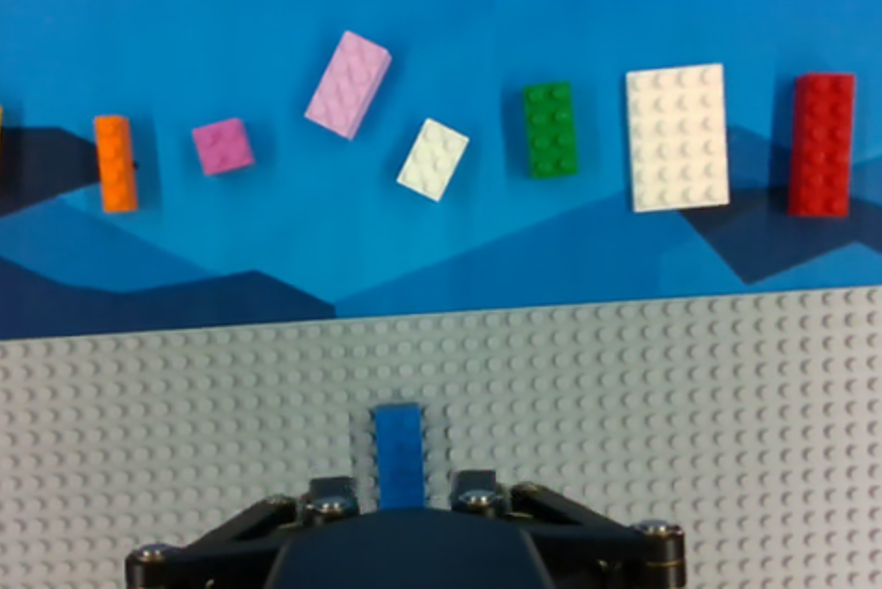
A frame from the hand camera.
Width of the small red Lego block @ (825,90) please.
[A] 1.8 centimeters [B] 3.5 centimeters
[A]
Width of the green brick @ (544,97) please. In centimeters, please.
1.6 centimeters
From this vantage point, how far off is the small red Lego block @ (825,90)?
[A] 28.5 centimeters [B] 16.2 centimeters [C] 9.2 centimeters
[A]
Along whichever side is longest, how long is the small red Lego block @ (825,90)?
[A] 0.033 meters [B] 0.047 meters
[B]
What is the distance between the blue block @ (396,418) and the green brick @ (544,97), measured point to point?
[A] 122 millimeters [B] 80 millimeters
[A]
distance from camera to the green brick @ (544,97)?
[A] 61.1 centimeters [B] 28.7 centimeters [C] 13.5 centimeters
[B]
